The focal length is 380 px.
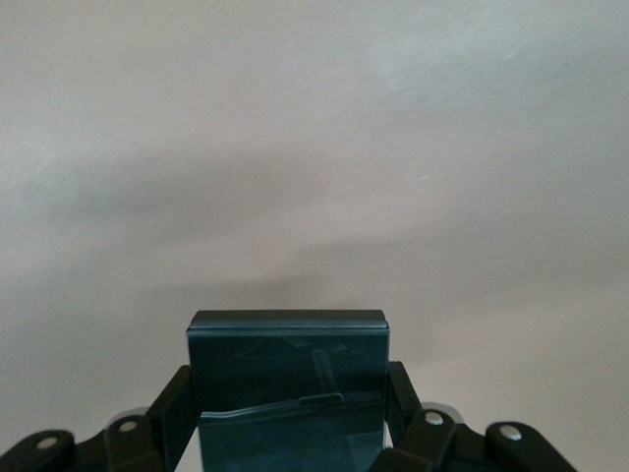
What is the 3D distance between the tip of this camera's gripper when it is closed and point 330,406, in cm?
3.2

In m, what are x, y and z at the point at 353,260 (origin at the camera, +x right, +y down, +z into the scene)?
(0.021, 0.013, 0.215)

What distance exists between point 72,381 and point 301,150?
0.615 feet

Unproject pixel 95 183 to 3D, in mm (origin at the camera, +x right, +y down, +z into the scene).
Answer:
(-112, -27, 192)

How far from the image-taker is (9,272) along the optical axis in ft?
0.655

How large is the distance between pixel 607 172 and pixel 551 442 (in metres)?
0.189

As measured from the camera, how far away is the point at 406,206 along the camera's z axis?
0.209 meters

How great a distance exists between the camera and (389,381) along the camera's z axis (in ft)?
0.455

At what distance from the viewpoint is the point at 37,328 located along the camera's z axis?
0.209 meters

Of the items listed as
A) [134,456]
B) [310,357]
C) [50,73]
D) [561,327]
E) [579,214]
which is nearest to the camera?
[134,456]

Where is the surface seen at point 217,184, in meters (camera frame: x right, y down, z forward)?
(-0.051, -0.028, 0.197)

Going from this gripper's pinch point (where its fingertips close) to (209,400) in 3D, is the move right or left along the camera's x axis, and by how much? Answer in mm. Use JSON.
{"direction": "left", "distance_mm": 27}

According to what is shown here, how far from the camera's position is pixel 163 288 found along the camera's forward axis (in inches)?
8.26

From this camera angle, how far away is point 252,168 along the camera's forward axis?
0.196 meters

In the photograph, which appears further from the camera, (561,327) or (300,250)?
(561,327)

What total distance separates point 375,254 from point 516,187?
0.286ft

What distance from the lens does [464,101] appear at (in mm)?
196

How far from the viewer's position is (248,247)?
0.682 ft

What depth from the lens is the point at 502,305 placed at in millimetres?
232

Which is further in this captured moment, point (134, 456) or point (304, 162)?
point (304, 162)

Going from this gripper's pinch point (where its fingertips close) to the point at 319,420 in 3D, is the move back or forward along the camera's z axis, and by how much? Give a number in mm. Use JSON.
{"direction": "back", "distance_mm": 27}

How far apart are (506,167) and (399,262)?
7.8cm

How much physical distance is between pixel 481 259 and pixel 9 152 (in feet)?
0.837

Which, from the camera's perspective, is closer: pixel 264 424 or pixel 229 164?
pixel 264 424

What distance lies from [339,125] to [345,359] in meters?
0.118

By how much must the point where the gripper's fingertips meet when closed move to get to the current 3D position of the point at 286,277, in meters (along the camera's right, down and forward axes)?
(-0.006, -0.037, 0.051)

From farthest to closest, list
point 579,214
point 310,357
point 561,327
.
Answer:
1. point 561,327
2. point 579,214
3. point 310,357
